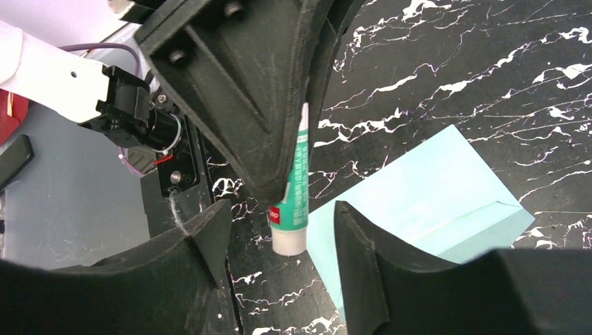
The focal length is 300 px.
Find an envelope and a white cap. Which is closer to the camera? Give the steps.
Envelope: pixel (434, 198), depth ≈ 32.8 cm
White cap: pixel (288, 241), depth ≈ 14.5 cm
Depths: 14.5 < 32.8
Closer: white cap
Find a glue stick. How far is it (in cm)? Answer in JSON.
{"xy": [288, 213], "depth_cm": 14.0}
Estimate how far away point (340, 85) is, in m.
0.405
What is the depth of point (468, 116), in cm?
33.6
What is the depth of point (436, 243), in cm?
31.7
